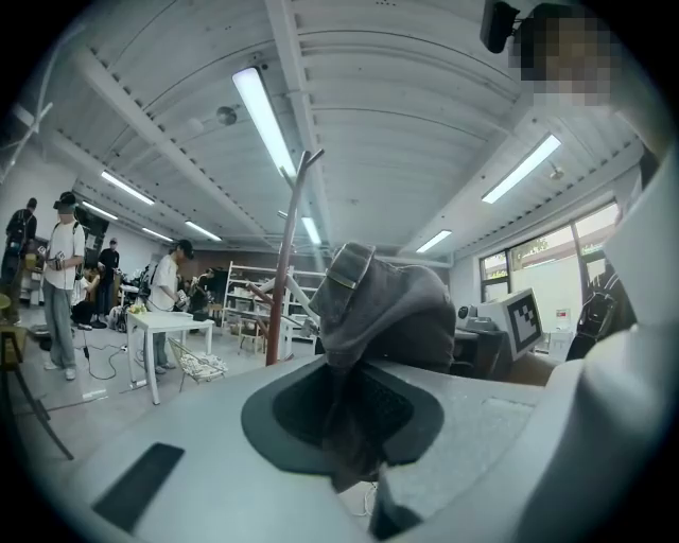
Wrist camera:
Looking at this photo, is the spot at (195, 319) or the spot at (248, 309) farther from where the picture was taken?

spot at (248, 309)

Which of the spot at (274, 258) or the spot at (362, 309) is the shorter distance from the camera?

spot at (362, 309)

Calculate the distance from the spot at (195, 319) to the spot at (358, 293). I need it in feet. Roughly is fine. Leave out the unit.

7

